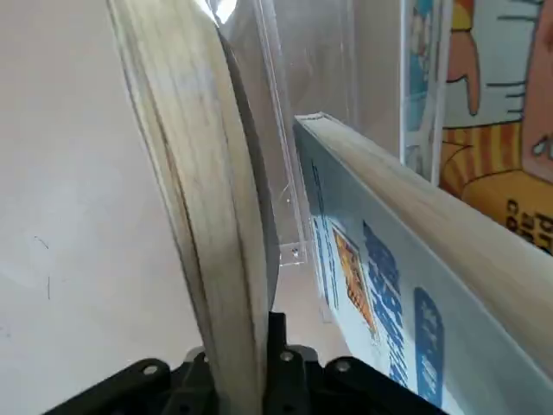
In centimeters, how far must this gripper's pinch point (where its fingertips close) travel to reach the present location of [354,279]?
6.2

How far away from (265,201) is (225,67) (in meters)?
0.053

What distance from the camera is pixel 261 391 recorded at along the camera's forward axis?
0.338 ft

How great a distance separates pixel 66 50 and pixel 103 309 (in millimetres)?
324

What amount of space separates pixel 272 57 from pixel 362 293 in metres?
0.206

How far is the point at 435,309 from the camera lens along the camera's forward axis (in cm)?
10.1

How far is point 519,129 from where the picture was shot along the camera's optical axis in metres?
0.086

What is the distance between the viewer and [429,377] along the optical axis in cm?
12.1

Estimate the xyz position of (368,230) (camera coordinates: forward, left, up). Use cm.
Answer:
(14.1, -3.8, -0.9)

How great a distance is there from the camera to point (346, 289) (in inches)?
8.48

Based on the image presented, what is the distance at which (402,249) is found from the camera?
4.45 inches

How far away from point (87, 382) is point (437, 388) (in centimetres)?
60.4

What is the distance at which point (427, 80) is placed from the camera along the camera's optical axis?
0.394 ft

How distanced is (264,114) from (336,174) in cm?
16.3

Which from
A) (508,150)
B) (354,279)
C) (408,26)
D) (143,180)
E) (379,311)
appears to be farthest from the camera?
(143,180)

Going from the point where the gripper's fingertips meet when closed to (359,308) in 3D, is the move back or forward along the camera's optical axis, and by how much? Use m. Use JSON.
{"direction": "forward", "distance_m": 0.041}

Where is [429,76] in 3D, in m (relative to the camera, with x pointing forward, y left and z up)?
(0.118, -0.054, 0.047)

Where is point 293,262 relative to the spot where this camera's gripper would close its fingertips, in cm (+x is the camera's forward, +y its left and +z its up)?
(24.8, -2.7, -1.0)

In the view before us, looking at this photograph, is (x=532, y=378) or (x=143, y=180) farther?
(x=143, y=180)

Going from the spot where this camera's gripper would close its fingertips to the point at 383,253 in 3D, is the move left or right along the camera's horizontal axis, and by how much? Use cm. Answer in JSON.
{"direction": "right", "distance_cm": 5.0}

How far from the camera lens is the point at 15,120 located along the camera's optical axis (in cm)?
31.3

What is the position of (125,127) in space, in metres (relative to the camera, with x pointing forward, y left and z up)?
(0.316, 0.144, 0.077)

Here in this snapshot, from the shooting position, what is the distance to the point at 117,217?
0.371m

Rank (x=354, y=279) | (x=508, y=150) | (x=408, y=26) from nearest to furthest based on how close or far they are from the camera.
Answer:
(x=508, y=150) → (x=408, y=26) → (x=354, y=279)

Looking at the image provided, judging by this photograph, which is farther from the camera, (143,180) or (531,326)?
(143,180)

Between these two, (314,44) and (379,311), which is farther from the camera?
(314,44)

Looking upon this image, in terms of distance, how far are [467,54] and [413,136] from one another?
1.64 inches
